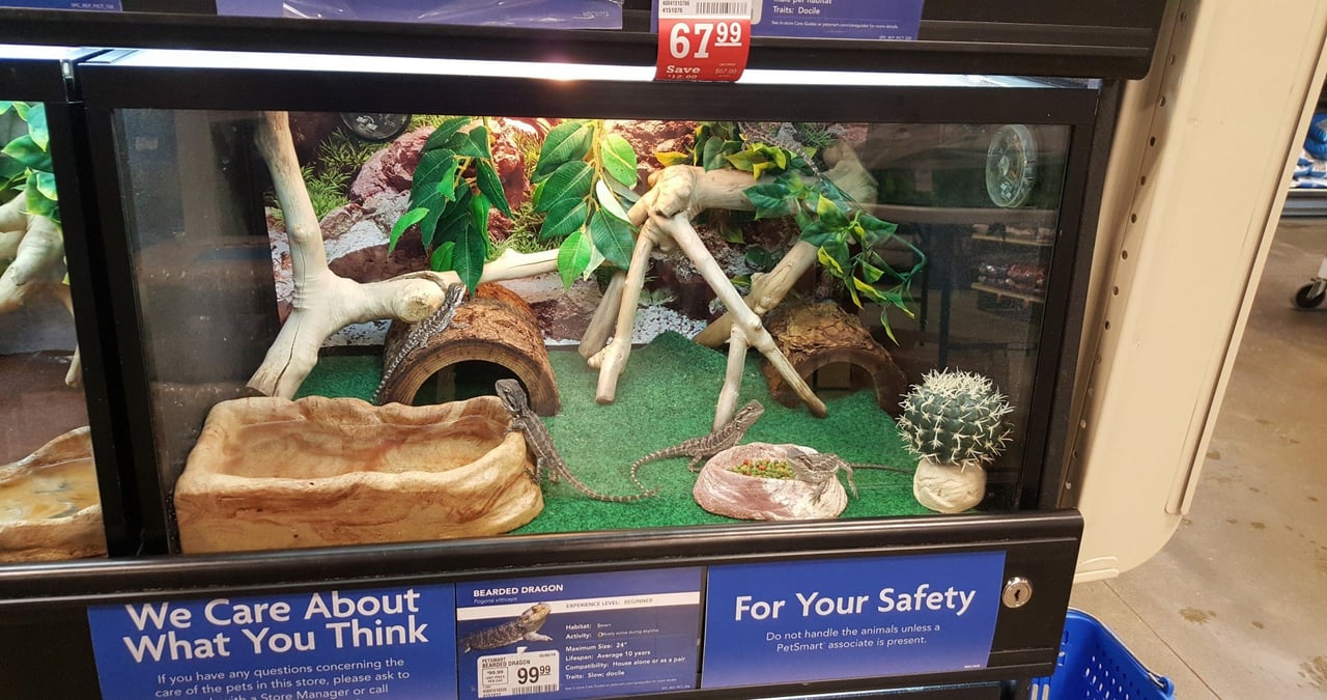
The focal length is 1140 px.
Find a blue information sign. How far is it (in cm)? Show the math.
Location: (849, 619)
Edges: (706, 633), (998, 604)
Apparent size = √((998 - 706)² + (633 - 604)²) = 293 px
Physical size ≈ 26.5 cm
Depth = focal length · physical size / apparent size = 1140 · 26.5 / 293 = 103.1 cm
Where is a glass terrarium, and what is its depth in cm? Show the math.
Location: (587, 289)
Edges: (124, 289), (1080, 282)
Apparent size = √((1080 - 124)² + (289 - 282)²) = 956 px
Physical size ≈ 91.7 cm
Depth = focal length · physical size / apparent size = 1140 · 91.7 / 956 = 109.3 cm
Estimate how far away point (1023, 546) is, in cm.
103.4
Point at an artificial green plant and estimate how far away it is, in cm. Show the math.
Location: (807, 202)
Edges: (701, 122), (910, 295)
Apparent size = √((910 - 701)² + (295 - 122)²) = 271 px
Physical size ≈ 26.8 cm
Depth = focal length · physical size / apparent size = 1140 · 26.8 / 271 = 112.7 cm
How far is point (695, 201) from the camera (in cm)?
113.1
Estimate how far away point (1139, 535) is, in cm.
111.6
